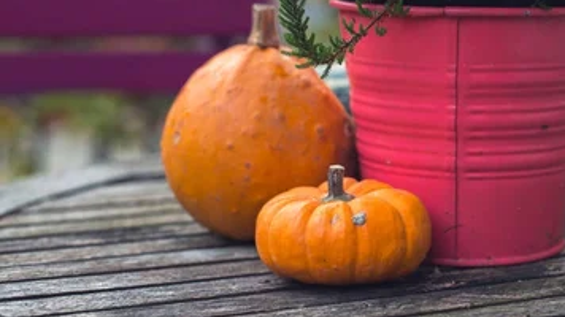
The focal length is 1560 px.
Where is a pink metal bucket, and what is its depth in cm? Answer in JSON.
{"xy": [475, 121], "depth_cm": 78.9}
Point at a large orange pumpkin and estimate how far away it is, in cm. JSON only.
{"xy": [251, 132], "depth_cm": 82.2}
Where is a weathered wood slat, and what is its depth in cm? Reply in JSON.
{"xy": [476, 278], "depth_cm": 78.1}
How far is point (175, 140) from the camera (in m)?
0.842
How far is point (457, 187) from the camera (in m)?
0.798
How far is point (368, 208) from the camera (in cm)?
75.9
